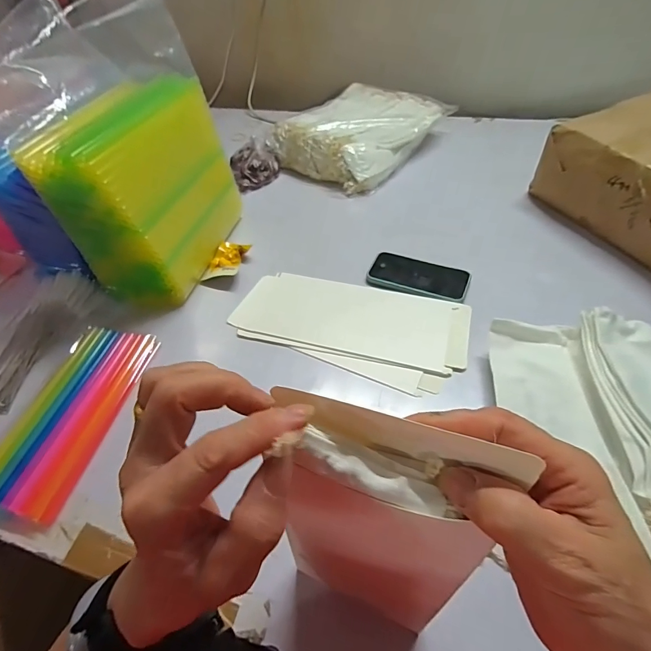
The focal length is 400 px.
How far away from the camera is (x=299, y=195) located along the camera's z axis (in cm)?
88.7

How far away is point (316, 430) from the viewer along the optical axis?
19.1 centimetres

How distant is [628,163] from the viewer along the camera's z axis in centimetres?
65.9

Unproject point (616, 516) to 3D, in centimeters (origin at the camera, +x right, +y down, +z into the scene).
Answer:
(11.7, 7.7, 17.6)

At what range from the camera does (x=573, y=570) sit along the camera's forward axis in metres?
0.160

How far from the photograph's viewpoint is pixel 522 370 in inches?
21.18

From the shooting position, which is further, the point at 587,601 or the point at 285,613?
the point at 285,613

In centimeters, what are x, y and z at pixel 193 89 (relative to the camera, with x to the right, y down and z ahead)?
(-21.6, -38.1, 63.0)

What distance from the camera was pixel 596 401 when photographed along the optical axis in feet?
1.662

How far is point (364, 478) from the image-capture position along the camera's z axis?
0.608 feet

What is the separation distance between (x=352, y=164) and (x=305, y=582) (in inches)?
29.76

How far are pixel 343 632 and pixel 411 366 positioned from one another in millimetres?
318

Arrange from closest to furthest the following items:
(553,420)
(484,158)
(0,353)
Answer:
(553,420)
(0,353)
(484,158)

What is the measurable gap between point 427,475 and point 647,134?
78.4 cm

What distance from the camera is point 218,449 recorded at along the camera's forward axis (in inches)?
6.27

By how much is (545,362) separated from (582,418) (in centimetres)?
7.9

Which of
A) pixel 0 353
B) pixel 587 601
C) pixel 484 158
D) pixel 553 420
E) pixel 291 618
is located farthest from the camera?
pixel 484 158

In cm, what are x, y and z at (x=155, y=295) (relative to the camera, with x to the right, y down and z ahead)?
(-28.8, -5.1, 64.8)

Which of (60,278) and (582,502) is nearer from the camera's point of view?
(582,502)

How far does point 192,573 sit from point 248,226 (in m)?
0.712

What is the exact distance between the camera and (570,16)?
122.5 centimetres

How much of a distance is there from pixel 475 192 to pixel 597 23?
79.2 cm

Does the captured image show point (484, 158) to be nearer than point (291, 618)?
No
